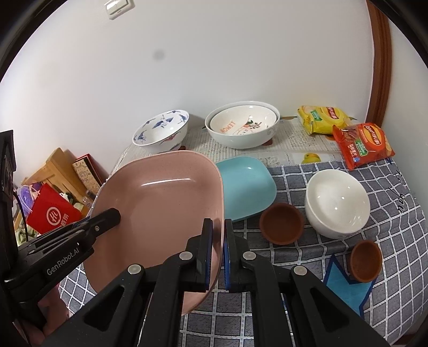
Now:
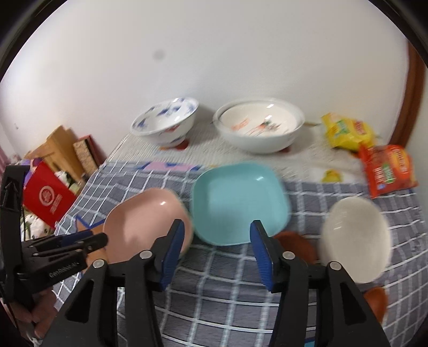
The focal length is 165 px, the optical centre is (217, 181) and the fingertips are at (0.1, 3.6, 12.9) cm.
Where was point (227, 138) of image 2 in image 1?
[217, 140]
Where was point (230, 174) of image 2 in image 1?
[224, 169]
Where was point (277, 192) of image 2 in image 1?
[265, 177]
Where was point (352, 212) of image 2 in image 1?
[329, 183]
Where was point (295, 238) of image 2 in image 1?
[283, 209]
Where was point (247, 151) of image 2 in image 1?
[236, 148]
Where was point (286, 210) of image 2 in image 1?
[273, 190]
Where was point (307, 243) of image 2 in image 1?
[295, 213]
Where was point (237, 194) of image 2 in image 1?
[232, 184]
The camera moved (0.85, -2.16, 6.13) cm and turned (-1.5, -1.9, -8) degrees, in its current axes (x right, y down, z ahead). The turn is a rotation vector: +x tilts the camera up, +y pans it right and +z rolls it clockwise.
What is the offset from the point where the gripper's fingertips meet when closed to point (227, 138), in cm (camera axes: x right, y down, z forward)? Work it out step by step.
Same point in image 1: (217, 140)
Lens distortion: small
Corrected for the turn = (217, 140) rotated by (1.5, 1.9, 8) degrees = (229, 136)
Shift in x = 229 - 227 = 2 px, too small to triangulate
Depth ≈ 32.0 cm
Right of the camera ≈ 2.0 cm
Down from the camera ≈ -8.7 cm
From the fingertips = (right, down, depth) - fingertips = (2.0, -8.7, 32.0) - (0.1, 3.6, 12.9) = (1.9, -12.3, 19.1) cm
Between the fingers? no
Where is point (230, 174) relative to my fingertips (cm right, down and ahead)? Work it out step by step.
Same point in image 1: (224, 169)
Lens distortion: small
Corrected for the turn = (224, 169) rotated by (1.5, 1.9, 8) degrees = (231, 166)
Shift in y = 166 - 174 = -8 px, too small to triangulate
Depth ≈ 29.4 cm
Right of the camera = (x - centre x) · depth / focal length = (230 - 217) · 29.4 / 165 = 2.3 cm
Down from the camera = (y - centre y) · depth / focal length = (174 - 181) · 29.4 / 165 = -1.2 cm
From the fingertips = (right, down, depth) - fingertips = (2.3, -1.2, 29.4) - (0.1, 3.6, 12.9) = (2.2, -4.8, 16.5) cm
Between the fingers? no
